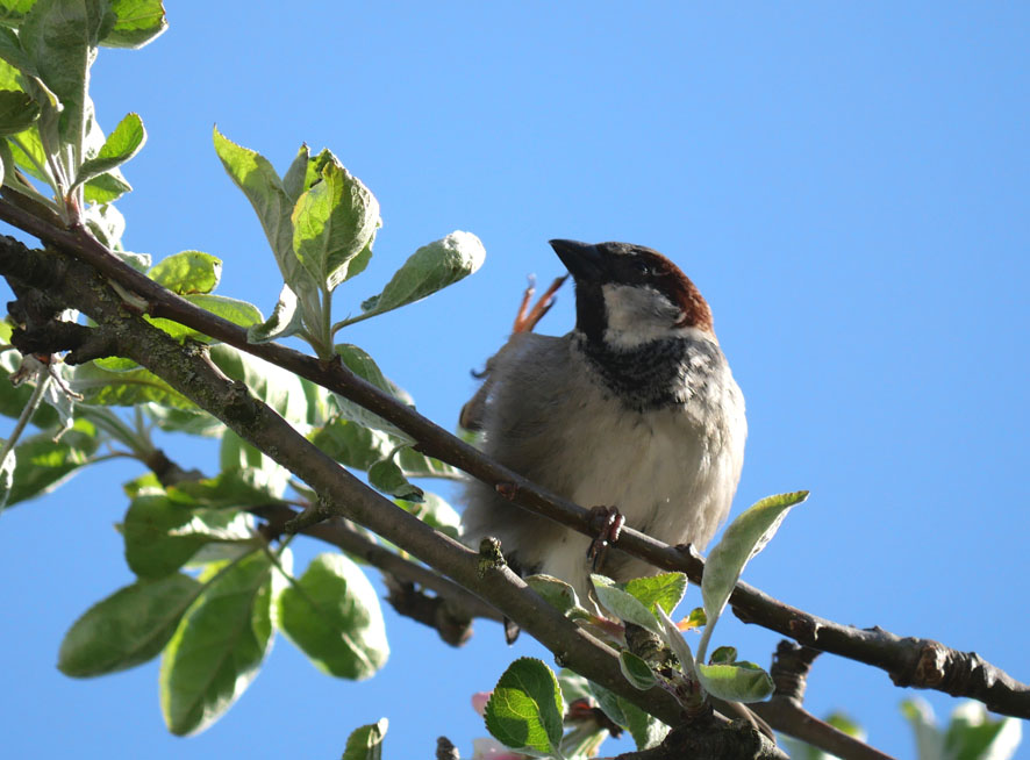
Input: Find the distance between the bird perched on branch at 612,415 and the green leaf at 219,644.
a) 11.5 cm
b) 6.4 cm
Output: a
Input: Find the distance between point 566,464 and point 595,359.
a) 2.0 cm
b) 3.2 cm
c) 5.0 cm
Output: b
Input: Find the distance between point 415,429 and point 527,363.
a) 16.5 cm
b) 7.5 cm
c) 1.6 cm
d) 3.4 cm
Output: a
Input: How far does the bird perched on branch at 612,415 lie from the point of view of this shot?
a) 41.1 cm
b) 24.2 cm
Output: a
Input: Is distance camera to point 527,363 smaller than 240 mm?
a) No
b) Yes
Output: a
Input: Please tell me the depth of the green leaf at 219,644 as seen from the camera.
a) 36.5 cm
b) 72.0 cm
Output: a
